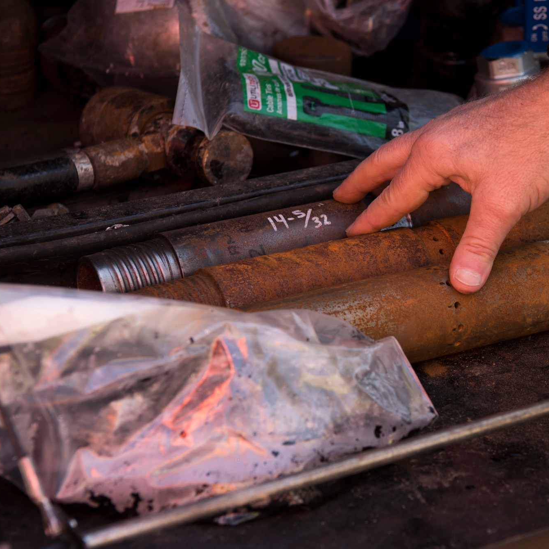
distance camera to the perforated steel pipe located at (509, 291): 59.2cm
estimated depth of the black steel pipe located at (241, 239): 62.7cm
